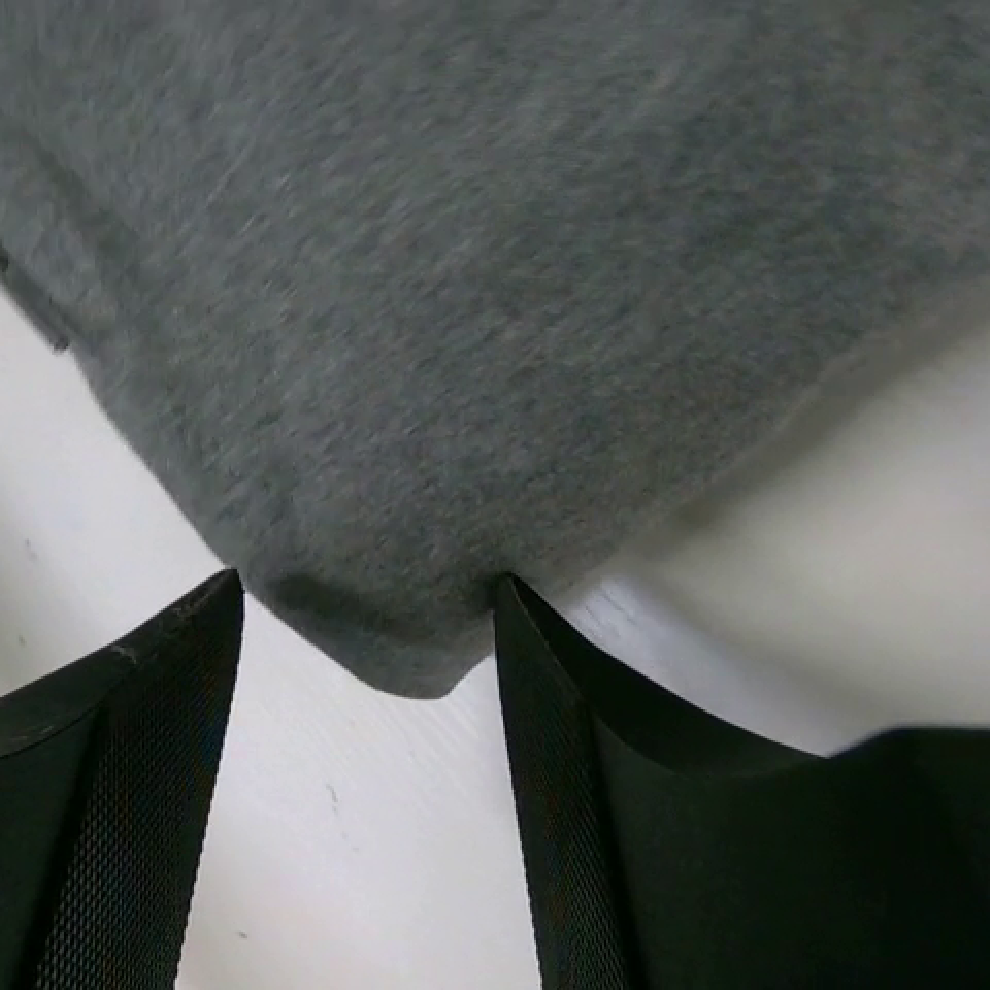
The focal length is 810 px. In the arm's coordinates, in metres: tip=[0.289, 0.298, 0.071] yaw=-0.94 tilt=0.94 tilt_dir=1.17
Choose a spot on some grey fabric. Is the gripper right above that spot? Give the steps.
Grey fabric: at (421, 310)
Spot straight below the gripper: (368, 592)
Offset right in the image: about 0.011 m
Offset up in the image: about 0.050 m
Image right, in the arm's axes = (cos(yaw), sin(yaw)) = (cos(-0.94), sin(-0.94)) = (0.590, -0.808)
Image up, in the arm's axes = (-sin(yaw), cos(yaw)) = (0.808, 0.590)
Move = offset right * image right + offset up * image up = 0.011 * (0.590, -0.808) + 0.050 * (0.808, 0.590) = (0.047, 0.021) m
New position = tip + move = (0.289, 0.298) + (0.047, 0.021) = (0.336, 0.319) m
Length of the move = sqrt(0.047^2 + 0.021^2) = 0.051 m
Lined up (within 0.02 m)? 0.051 >= 0.02, so no
